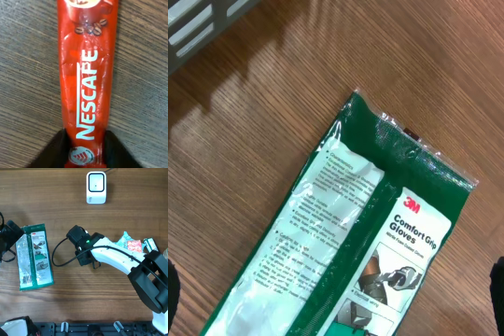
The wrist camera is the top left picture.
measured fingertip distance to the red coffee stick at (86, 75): 4.2 centimetres
